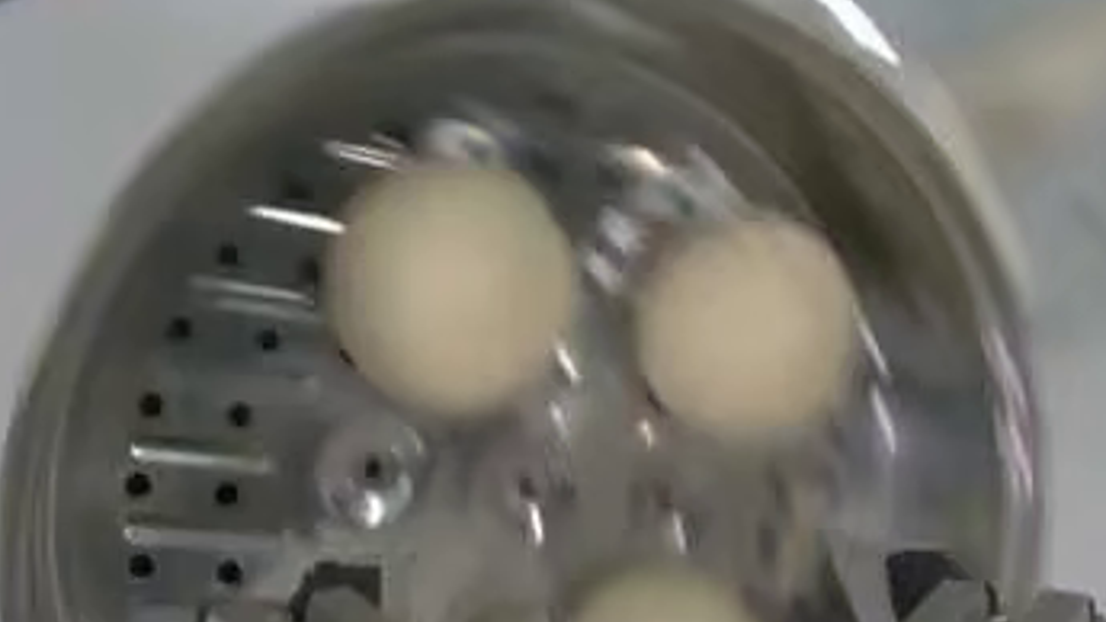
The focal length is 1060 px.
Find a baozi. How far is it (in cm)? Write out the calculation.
Position in the image: (453, 280)
Opposite edges: (404, 399), (498, 164)
Size in pixels = √((498 − 404)² + (399 − 164)²) = 253 px
True size ≈ 7.3 cm
Distance = focal length × true size ÷ size in pixels = 1060 × 7.3 ÷ 253 = 30.6 cm
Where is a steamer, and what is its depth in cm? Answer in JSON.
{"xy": [72, 402], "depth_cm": 28.0}
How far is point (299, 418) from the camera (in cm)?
31.2
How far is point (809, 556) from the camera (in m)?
0.375
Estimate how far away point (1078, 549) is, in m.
0.625
